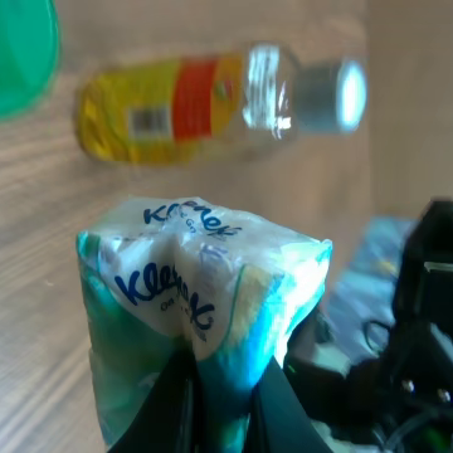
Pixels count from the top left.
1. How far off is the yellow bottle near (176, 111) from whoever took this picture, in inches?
8.3 in, roughly.
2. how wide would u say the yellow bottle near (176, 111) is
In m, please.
About 0.052 m.
